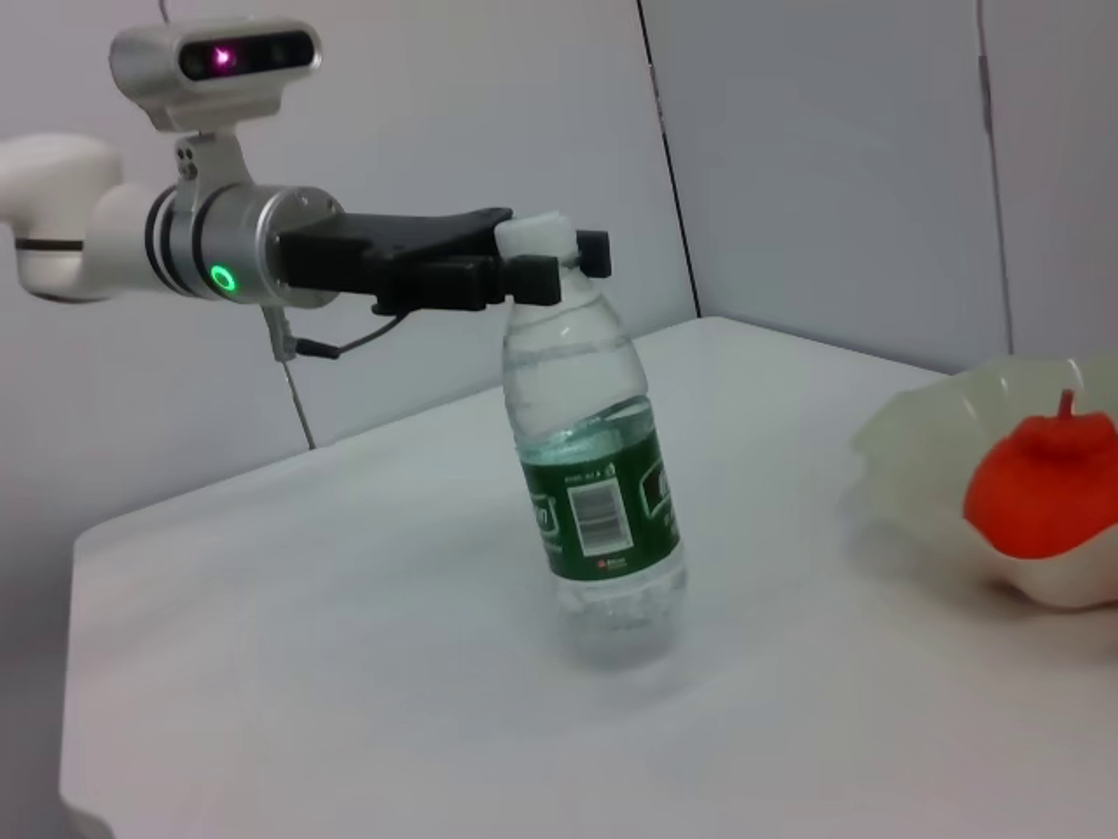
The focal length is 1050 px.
From the image, the width of the bottle is estimated at 0.06 meters.
Comparing how far the fruit plate and the orange are from the camera, the nearer is the orange.
